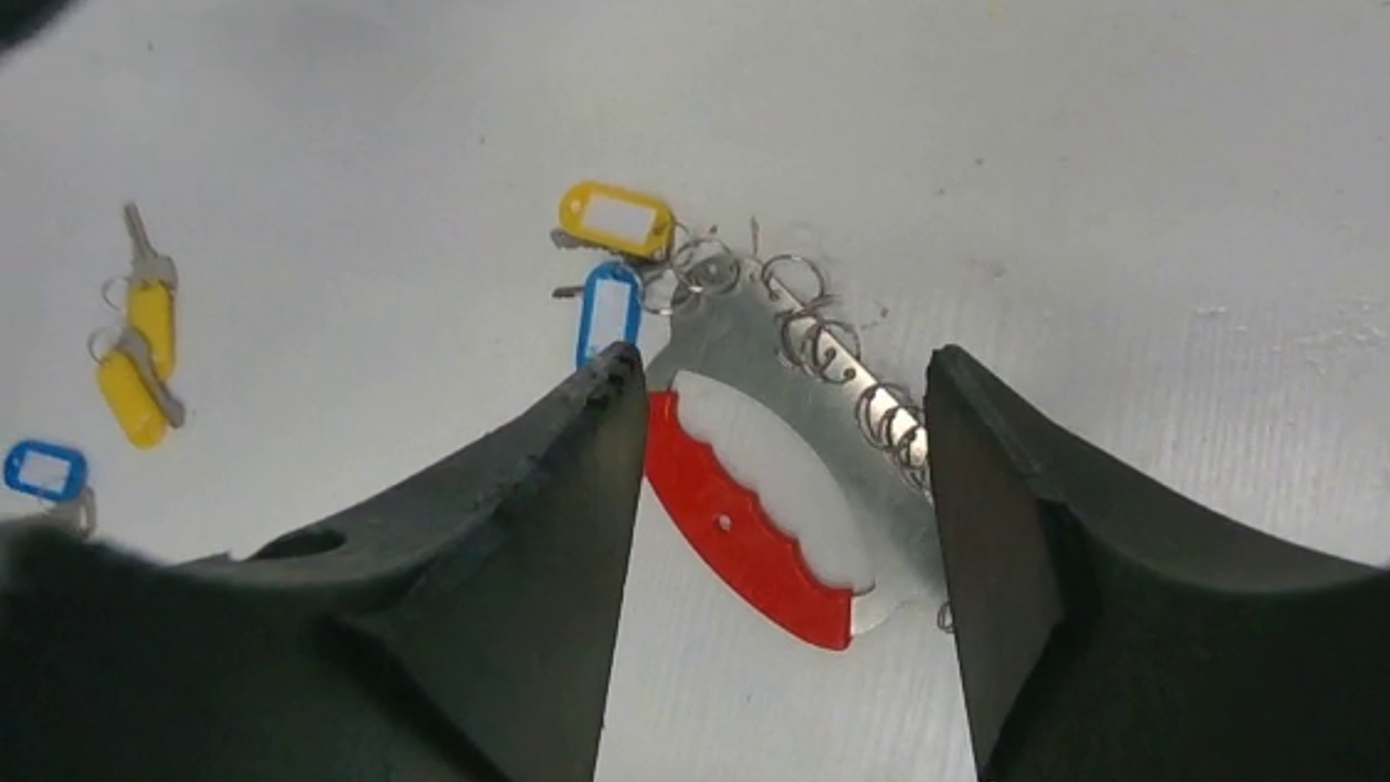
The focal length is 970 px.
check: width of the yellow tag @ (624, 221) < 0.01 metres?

nope

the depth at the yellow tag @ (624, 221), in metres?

~0.373 metres

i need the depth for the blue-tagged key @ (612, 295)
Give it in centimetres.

~36.9 centimetres

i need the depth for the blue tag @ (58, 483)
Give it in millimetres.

~429 millimetres

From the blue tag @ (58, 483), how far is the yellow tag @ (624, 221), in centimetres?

~29.6 centimetres

